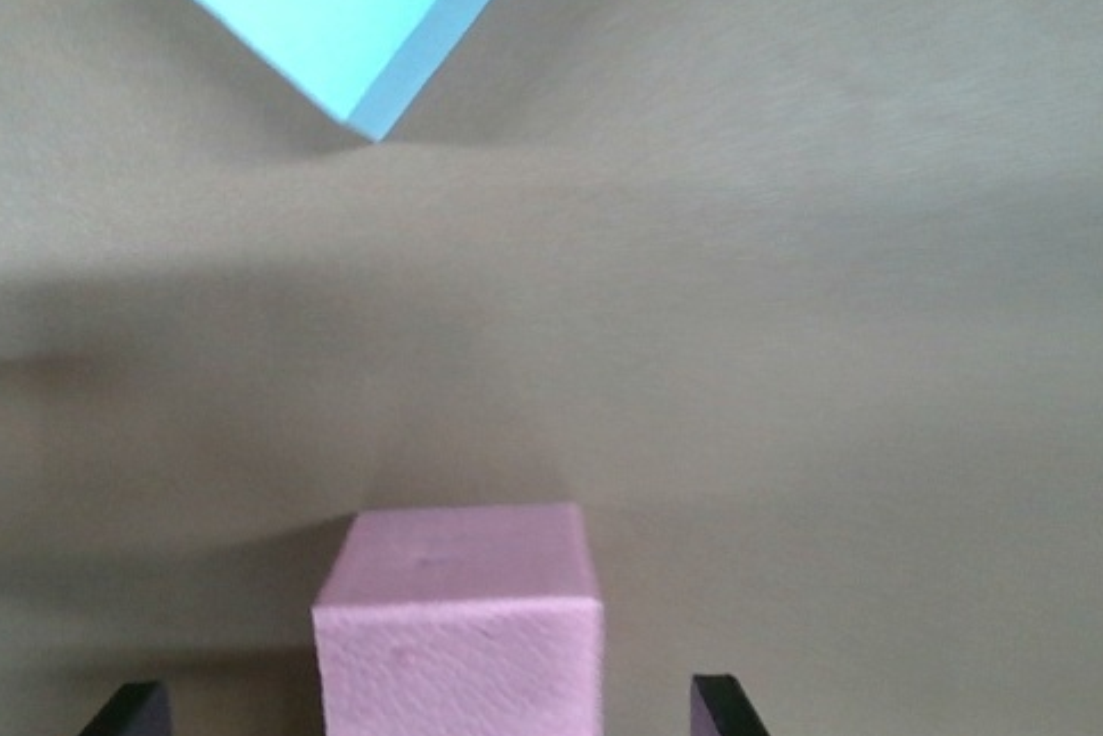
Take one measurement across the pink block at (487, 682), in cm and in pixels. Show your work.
Actual span ≈ 5.6 cm
Endpoints: (324, 687), (599, 679)
Span in pixels = sqrt((599 - 324)^2 + (687 - 679)^2) = 275 px
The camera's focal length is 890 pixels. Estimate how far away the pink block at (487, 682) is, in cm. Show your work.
Distance = focal length * actual span / span in pixels = 890 * 5.6 / 275 = 18.1 cm
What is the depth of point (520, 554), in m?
0.204
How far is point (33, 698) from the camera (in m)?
0.251
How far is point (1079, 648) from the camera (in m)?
0.250
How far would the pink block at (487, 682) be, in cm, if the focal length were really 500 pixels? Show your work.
Distance = focal length * actual span / span in pixels = 500 * 5.6 / 275 = 10.2 cm
